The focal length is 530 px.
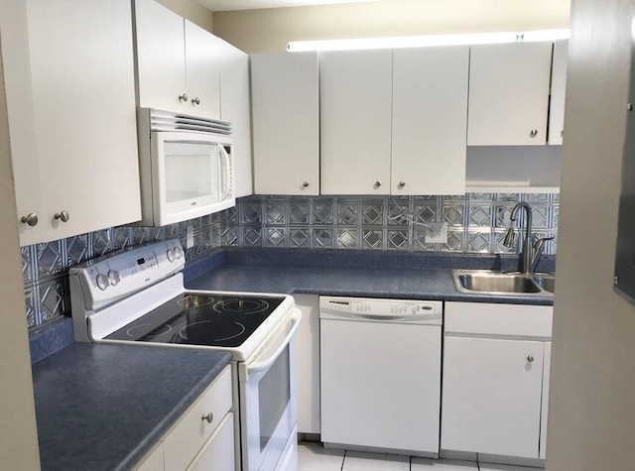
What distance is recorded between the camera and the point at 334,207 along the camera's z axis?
3.15m

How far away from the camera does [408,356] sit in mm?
2596

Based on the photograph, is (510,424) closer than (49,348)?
No

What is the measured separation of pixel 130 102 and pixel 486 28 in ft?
6.67

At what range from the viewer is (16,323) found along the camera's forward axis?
0.57 m

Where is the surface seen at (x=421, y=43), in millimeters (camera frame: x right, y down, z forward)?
(573, -1063, 2928)

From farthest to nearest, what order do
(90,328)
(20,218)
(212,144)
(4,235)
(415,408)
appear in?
(415,408), (212,144), (90,328), (20,218), (4,235)

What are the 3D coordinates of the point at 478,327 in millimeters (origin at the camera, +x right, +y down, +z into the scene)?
(767, 439, 2521)

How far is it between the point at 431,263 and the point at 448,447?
992 mm

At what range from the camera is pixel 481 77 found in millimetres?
2617

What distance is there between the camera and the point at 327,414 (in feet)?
8.94

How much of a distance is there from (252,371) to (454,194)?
4.92ft

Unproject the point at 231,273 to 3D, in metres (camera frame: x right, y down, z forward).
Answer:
(-0.49, 0.21, 3.00)

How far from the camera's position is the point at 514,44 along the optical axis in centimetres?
257

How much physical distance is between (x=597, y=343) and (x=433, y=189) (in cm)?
202

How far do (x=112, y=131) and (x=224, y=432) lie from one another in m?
1.02

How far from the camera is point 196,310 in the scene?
7.42ft

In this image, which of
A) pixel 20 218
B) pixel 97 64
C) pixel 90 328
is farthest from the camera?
pixel 90 328

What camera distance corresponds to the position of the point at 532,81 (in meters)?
2.58

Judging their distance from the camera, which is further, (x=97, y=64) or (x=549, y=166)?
(x=549, y=166)

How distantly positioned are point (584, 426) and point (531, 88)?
213 cm

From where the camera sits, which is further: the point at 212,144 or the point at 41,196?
the point at 212,144

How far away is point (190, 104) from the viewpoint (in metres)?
2.13
